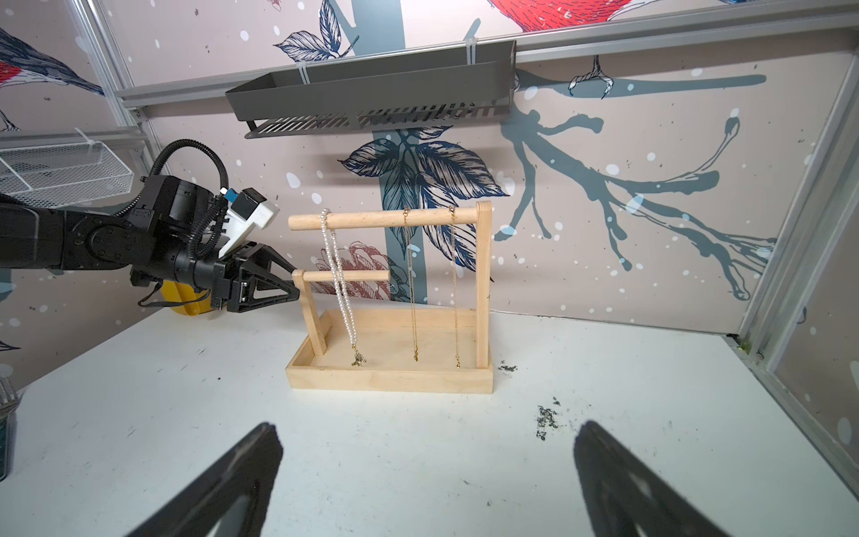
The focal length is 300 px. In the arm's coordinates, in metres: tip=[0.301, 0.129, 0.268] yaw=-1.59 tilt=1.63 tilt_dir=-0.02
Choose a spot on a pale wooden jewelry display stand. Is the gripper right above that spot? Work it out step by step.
Pale wooden jewelry display stand: at (390, 378)
Spot straight below the gripper: below the image
Error right in the image ≈ -0.068 m
Error up in the image ≈ 0.270 m
Image right, in the arm's axes = (cos(yaw), sin(yaw)) = (cos(-1.59), sin(-1.59)) = (-0.019, -1.000)
Image up, in the arm's axes = (-sin(yaw), cos(yaw)) = (1.000, -0.019)
Move = error right × image right + error up × image up = -0.068 × (-0.019, -1.000) + 0.270 × (1.000, -0.019) = (0.271, 0.063) m
Goal = tip + move = (0.301, 0.129) + (0.271, 0.063) = (0.572, 0.192) m
Distance to move = √(0.271² + 0.063²) = 0.278 m
Lined up (within 0.02 m)? 0.278 ≥ 0.02, so no
